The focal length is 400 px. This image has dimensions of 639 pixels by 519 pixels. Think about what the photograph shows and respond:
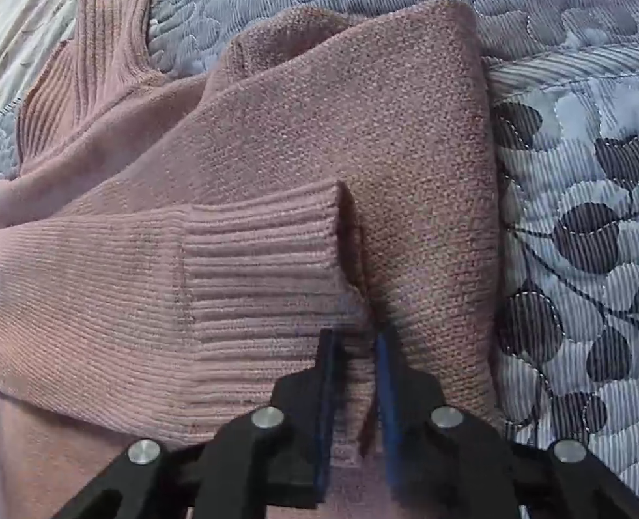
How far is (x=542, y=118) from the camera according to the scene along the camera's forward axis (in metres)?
0.120

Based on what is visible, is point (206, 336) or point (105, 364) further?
point (105, 364)

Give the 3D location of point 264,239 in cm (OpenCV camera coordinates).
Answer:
(-1.8, -0.6, 12.7)

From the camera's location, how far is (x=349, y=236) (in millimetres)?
119

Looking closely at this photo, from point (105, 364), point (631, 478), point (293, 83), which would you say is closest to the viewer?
point (631, 478)

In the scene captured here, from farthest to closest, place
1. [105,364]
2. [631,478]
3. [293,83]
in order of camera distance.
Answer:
[105,364] → [293,83] → [631,478]

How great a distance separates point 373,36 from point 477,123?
1.92 inches

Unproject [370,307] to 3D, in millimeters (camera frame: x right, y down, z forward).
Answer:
(15, 15, 119)

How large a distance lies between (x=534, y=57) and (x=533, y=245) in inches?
3.02

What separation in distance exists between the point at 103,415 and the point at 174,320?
69mm

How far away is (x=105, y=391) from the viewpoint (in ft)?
0.552

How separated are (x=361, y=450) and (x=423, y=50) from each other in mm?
131

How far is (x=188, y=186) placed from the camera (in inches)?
6.53

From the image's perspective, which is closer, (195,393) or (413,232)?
(413,232)

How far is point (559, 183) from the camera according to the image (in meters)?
0.114

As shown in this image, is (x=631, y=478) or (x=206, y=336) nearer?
(x=631, y=478)

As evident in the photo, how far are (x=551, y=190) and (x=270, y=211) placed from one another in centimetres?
9.4

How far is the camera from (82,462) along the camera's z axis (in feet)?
0.571

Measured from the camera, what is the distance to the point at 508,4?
0.433 feet

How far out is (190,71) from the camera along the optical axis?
0.693ft

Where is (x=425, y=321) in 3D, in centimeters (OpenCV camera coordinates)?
(3.0, 1.8, 11.1)

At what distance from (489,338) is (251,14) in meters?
0.204

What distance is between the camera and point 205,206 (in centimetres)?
15.3
